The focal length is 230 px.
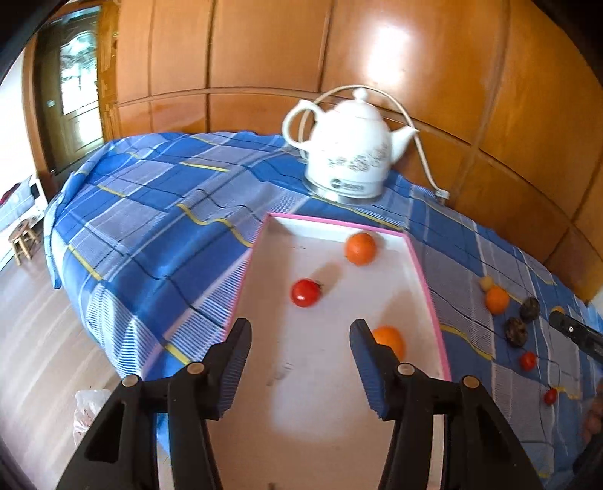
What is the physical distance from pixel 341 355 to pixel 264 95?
634mm

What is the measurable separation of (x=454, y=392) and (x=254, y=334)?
16.7 cm

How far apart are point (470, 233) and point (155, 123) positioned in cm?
115.2

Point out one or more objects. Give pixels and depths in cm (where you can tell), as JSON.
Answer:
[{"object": "white kettle", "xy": [348, 156], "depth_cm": 32.5}, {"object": "blue plaid worktop", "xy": [158, 226], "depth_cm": 26.5}, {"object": "tomato", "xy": [306, 292], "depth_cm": 21.2}, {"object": "pink-rimmed tray", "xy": [339, 314], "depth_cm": 22.2}, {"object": "orange", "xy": [388, 341]}]

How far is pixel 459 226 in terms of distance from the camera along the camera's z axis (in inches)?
15.48

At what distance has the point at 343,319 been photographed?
218 mm

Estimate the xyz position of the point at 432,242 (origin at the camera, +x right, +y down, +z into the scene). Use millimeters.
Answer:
(214, -32, 329)

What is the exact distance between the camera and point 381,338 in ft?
0.573

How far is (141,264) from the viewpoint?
0.744 ft

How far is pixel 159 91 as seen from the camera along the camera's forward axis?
0.591 m

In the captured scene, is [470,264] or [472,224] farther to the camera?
[472,224]

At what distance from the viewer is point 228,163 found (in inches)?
17.98

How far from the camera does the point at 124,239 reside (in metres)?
0.265

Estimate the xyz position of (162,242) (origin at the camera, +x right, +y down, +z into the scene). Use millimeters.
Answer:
(-174, -26, 256)

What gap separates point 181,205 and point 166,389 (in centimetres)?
29.5

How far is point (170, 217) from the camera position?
0.923 ft

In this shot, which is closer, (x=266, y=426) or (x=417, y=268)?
(x=266, y=426)

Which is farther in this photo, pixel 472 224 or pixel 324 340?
pixel 472 224
